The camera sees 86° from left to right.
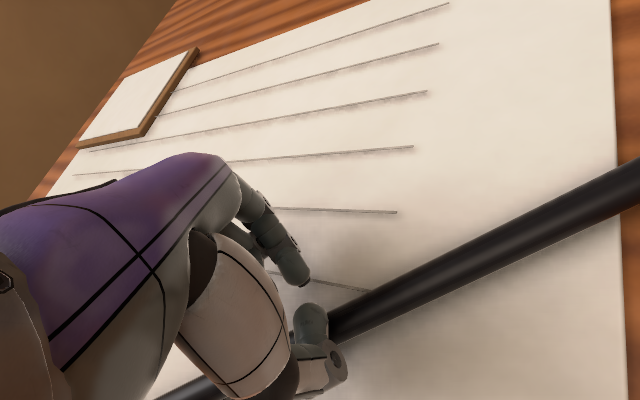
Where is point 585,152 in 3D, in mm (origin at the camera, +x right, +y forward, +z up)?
(120, 154, 21)

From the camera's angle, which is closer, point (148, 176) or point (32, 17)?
point (148, 176)

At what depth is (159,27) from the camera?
790 mm

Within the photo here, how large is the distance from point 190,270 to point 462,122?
0.174m

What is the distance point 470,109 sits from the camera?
0.200 meters

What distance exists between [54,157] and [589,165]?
1731 millimetres

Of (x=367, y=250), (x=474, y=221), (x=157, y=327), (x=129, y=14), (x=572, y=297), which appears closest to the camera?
(x=157, y=327)

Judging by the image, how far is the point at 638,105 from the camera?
15.5cm

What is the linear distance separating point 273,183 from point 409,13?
0.593ft

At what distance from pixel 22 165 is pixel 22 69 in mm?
366

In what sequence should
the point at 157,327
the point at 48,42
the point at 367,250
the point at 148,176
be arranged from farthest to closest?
the point at 48,42 → the point at 367,250 → the point at 148,176 → the point at 157,327

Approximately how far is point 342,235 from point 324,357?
8.3cm

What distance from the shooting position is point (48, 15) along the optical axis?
1369 mm

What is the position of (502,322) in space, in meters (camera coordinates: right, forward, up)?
(0.073, 0.137, -0.049)

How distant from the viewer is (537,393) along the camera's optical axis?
4.75 inches

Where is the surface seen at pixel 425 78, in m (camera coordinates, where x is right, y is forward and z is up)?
(0.072, 0.233, 0.083)

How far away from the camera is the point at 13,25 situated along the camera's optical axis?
1285mm

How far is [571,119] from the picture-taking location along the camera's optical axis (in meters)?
0.165

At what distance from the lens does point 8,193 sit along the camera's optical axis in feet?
4.195

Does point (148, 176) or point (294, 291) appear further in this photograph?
point (294, 291)

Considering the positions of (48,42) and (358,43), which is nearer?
(358,43)

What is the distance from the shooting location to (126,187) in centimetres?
8.4
